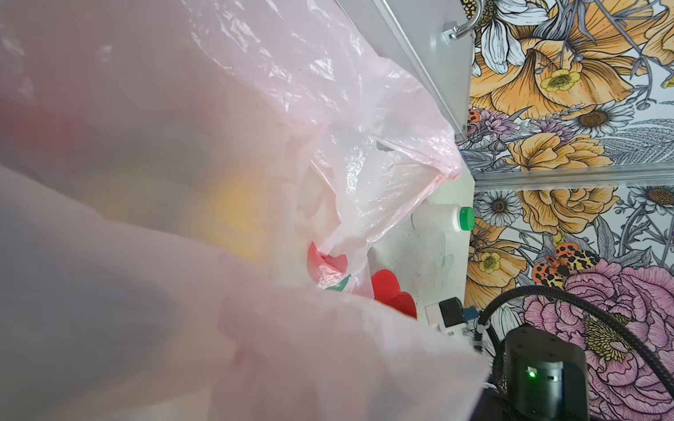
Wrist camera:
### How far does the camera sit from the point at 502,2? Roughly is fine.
Approximately 0.46 m.

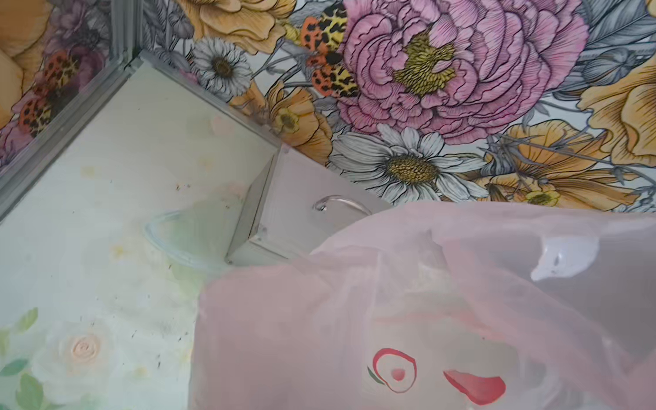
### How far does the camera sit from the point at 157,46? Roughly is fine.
Approximately 0.59 m.

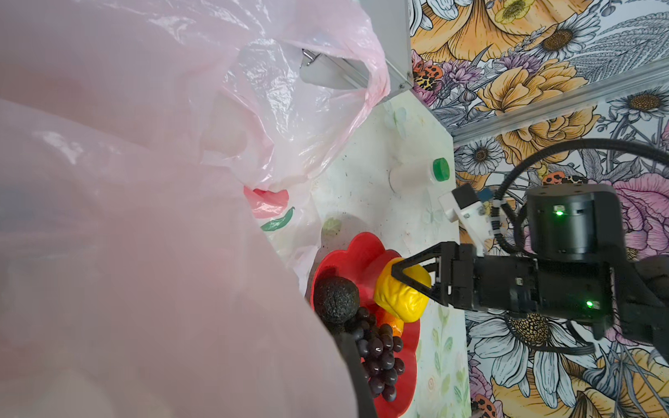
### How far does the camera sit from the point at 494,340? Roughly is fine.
Approximately 0.74 m.

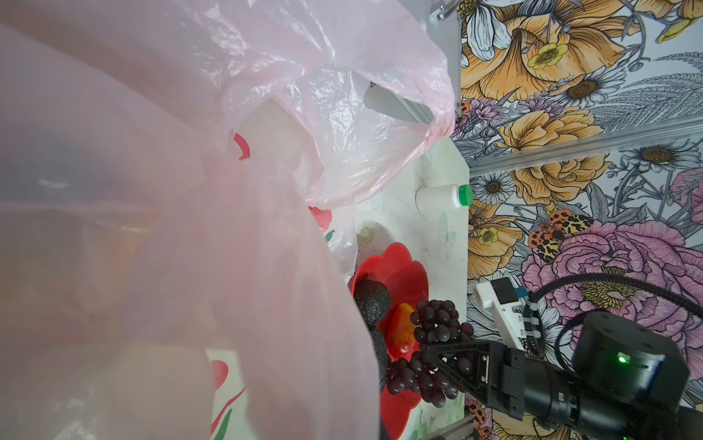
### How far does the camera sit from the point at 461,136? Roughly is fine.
Approximately 0.82 m.

